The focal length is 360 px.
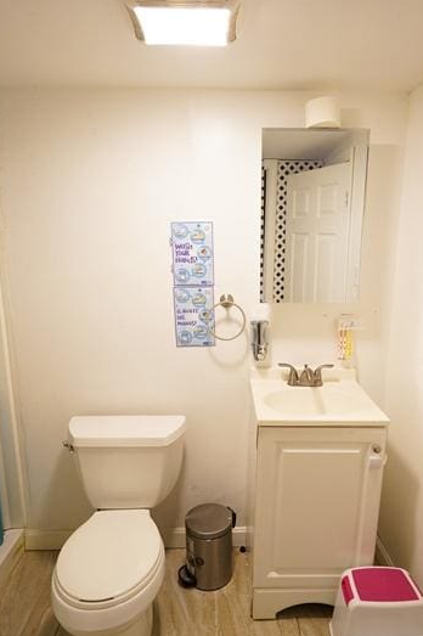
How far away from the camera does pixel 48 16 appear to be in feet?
3.48

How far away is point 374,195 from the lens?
5.03 feet

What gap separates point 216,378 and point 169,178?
3.06ft

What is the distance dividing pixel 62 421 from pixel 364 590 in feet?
4.74

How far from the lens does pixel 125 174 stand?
5.21ft

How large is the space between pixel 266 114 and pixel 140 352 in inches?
46.9

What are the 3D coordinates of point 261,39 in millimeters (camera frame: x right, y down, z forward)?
(165, -886, 1114)

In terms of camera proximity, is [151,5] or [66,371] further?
[66,371]

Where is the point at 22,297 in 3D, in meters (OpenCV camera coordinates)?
(-0.85, -0.10, 1.72)

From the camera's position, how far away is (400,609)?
1.17m

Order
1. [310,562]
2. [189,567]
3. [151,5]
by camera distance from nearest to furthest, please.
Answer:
[151,5] → [310,562] → [189,567]

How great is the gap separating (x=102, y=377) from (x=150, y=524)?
67 centimetres

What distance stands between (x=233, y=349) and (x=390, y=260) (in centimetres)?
83

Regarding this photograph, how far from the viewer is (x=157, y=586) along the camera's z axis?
124 centimetres

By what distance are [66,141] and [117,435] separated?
1.26 metres

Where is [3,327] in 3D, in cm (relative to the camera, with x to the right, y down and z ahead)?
(-94, 4, 173)

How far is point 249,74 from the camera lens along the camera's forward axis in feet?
4.43

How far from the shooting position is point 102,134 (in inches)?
61.6

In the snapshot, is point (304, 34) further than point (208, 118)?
No

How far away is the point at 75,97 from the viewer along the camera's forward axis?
1.56 meters

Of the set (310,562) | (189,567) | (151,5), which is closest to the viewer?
(151,5)

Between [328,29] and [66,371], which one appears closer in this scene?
[328,29]

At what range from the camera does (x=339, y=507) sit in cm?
134
